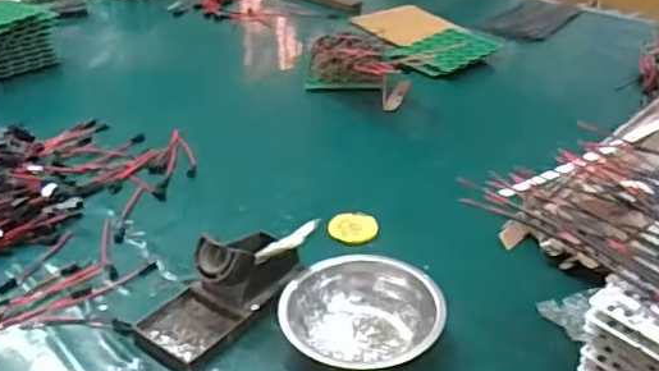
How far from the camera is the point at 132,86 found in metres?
1.043

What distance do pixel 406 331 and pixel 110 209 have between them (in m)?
0.345

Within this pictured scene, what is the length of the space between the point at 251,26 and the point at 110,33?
1.376 ft

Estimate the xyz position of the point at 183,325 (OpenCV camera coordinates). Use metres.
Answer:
(-0.121, 0.116, 0.596)

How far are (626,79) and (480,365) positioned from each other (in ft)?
1.932

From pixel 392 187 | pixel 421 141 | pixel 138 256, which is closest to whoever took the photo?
pixel 138 256

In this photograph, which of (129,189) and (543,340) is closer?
(543,340)

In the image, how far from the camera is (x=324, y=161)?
0.822 m

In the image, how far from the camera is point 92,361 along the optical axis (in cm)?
57.1

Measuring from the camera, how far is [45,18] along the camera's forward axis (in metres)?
1.047

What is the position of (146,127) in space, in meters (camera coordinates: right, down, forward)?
(-0.229, -0.073, 0.892)

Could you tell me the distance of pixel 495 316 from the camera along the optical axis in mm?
609

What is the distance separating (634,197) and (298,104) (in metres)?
0.529

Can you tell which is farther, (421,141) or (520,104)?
(520,104)

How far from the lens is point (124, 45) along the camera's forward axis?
1404mm

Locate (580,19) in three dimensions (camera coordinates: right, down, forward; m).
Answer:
(0.410, -0.271, 1.153)

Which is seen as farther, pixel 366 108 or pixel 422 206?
pixel 366 108

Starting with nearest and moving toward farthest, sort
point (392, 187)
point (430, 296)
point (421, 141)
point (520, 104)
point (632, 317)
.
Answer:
point (632, 317) → point (430, 296) → point (392, 187) → point (421, 141) → point (520, 104)

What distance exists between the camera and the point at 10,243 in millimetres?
687

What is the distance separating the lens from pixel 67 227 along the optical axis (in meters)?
0.716

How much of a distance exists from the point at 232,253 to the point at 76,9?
843mm

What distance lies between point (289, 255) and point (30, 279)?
23.8cm

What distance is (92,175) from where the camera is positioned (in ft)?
2.621
